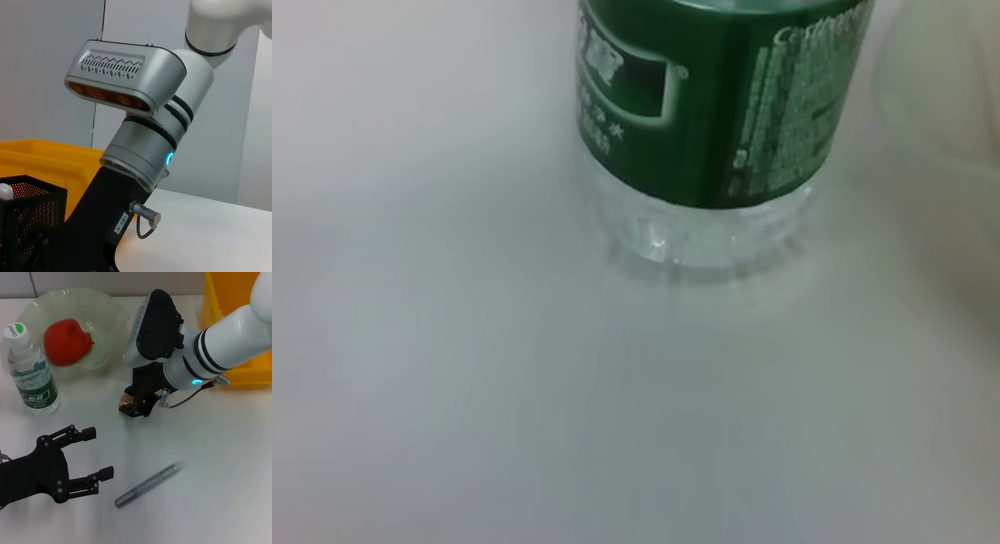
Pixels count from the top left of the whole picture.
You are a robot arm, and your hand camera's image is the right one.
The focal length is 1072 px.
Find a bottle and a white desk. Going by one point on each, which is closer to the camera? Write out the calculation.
Bottle: pixel (716, 69), depth ~ 19.5 cm
White desk: pixel (453, 496), depth ~ 21.6 cm
Depths: 19.5 < 21.6
Answer: bottle
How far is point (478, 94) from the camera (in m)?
0.28
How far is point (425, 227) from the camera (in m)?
0.25
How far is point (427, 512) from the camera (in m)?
0.21
